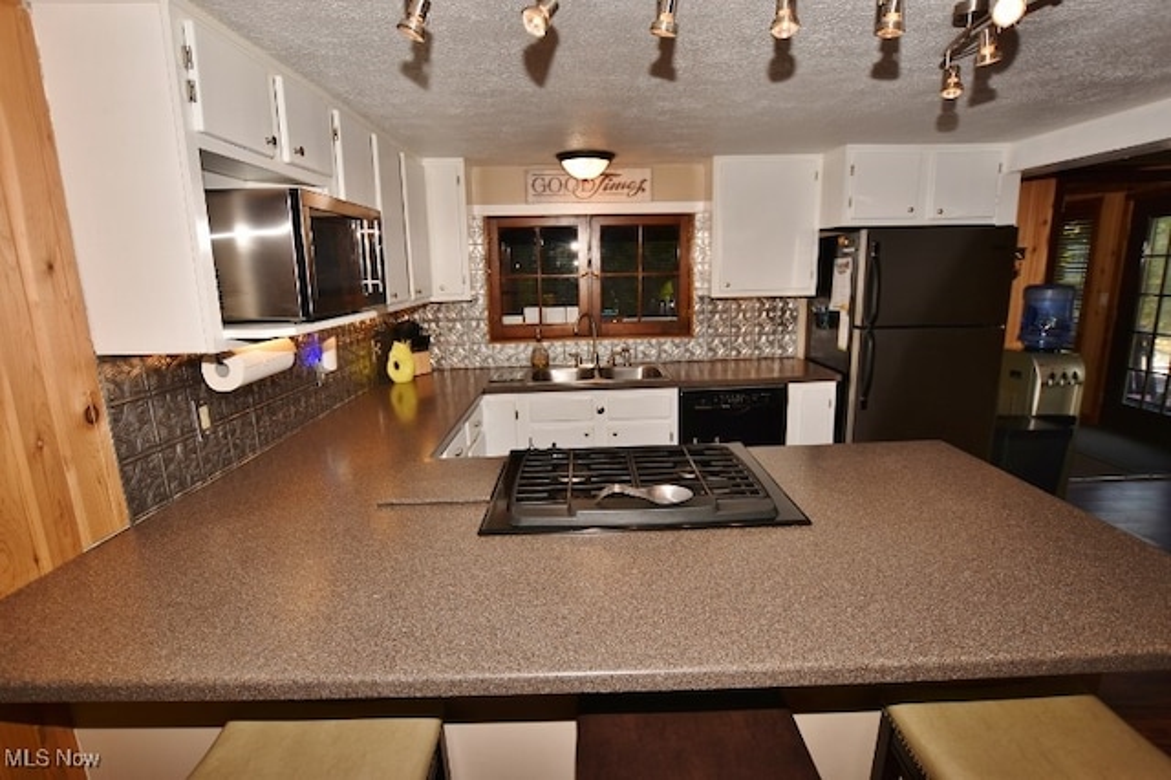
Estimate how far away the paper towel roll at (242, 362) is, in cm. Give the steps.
Opposite edges: (202, 378), (296, 351)
True size ~ 29.6 cm
Apparent size = sqrt((296 - 202)**2 + (378 - 351)**2) = 98 px
Focal length ~ 580 px
Depth = focal length * true size / apparent size = 580 * 29.6 / 98 = 175.2 cm
